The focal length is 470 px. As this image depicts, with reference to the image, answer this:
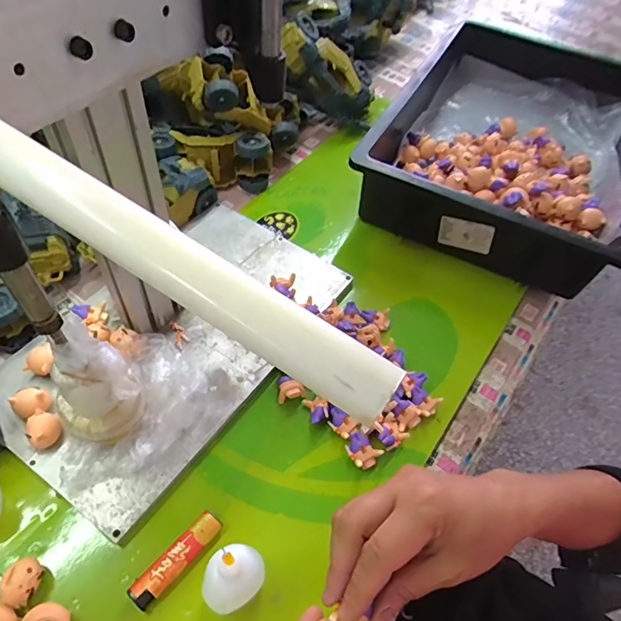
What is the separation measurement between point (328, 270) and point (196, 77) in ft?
0.874

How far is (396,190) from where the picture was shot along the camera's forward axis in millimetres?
544

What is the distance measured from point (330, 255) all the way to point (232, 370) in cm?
19.7

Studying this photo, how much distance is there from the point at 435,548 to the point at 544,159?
54.9 centimetres

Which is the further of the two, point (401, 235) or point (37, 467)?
point (401, 235)

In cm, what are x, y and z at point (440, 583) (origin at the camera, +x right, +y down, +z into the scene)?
(7.8, 16.3, 27.2)

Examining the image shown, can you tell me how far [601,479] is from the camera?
0.345 meters

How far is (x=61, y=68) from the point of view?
0.848 feet

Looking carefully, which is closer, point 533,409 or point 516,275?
point 516,275

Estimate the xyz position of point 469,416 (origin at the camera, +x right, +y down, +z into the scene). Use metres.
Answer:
(0.156, 0.105, 0.459)

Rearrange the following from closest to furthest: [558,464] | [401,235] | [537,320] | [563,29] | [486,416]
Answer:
[486,416] → [537,320] → [401,235] → [563,29] → [558,464]

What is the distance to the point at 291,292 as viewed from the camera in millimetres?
504

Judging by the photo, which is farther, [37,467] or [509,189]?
[509,189]

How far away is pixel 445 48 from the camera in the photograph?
2.262ft

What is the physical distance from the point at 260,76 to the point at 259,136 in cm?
25.8

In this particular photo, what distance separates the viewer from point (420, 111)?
70.2 centimetres

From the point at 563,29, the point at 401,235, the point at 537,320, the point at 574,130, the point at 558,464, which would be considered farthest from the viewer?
the point at 558,464

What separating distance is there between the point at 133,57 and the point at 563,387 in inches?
49.77

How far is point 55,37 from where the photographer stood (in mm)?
249

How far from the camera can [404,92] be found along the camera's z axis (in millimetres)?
635

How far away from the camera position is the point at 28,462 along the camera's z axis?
0.382 meters

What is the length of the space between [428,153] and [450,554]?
20.82 inches

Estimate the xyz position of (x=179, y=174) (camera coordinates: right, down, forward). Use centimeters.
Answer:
(-15.1, -15.5, 55.5)
